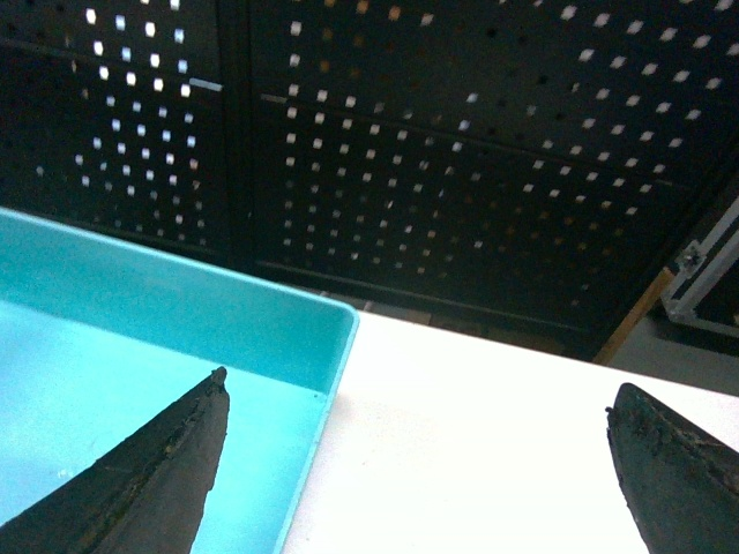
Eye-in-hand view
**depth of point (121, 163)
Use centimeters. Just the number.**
70.3

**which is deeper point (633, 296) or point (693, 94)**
point (633, 296)

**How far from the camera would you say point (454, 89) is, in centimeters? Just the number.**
57.1

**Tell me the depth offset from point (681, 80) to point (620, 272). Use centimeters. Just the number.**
18.6

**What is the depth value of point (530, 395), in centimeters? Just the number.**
41.8

